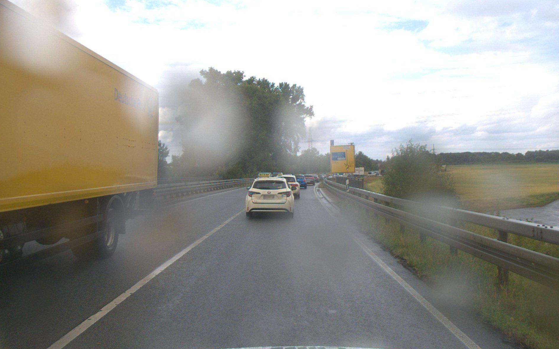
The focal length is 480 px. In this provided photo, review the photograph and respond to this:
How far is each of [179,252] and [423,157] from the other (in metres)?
13.5

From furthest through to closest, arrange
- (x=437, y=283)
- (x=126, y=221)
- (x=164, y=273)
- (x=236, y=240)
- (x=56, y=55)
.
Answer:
(x=236, y=240) > (x=126, y=221) > (x=164, y=273) > (x=437, y=283) > (x=56, y=55)

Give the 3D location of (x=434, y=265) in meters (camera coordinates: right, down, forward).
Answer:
(2.50, 1.40, 7.62)

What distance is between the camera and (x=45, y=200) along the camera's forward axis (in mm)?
6110

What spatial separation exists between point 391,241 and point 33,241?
718cm

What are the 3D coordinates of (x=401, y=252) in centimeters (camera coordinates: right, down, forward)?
(242, 147, 939)

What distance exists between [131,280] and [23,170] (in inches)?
85.6

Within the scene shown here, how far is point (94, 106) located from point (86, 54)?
0.78 meters

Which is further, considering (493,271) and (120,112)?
(120,112)

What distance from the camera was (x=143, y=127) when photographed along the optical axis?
9936 millimetres

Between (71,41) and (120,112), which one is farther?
(120,112)

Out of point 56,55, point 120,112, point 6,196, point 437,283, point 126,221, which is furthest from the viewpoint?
point 126,221

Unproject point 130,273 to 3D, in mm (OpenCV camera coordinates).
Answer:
(-2325, 1475, 7425)

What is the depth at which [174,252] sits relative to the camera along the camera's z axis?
30.6 feet

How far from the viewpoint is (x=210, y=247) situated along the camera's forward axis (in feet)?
32.4

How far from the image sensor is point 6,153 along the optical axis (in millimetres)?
5223

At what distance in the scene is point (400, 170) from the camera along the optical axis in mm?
20298

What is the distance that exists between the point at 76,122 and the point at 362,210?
14.3m

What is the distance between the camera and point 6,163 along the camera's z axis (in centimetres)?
523

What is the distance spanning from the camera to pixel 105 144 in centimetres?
801

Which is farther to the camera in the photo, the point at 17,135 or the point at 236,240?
the point at 236,240

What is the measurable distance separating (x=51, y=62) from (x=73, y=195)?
1.75 meters

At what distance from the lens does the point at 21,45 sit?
541 cm
